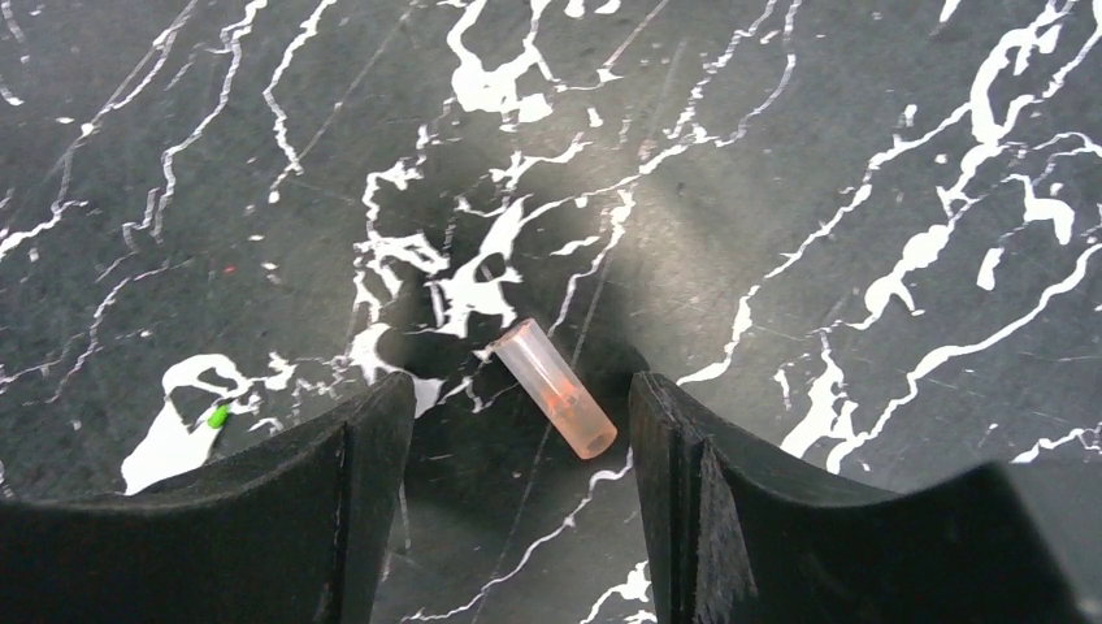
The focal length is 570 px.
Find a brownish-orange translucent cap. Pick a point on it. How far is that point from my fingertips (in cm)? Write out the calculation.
Where the fingertips would meet: pixel (520, 383), depth ≈ 14.9 cm
Brownish-orange translucent cap: pixel (554, 388), depth ≈ 14.9 cm
Forward = object depth − fingertip depth = 14.9 − 14.9 = 0.0 cm
Right of the fingertips ≈ 0.9 cm
Down from the fingertips ≈ 0.1 cm
Distance = √(forward² + right² + down²) = √(0.0² + 0.9² + 0.1²) = 0.9 cm
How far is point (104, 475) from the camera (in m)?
0.15
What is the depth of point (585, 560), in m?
0.16
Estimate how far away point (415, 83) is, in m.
0.14
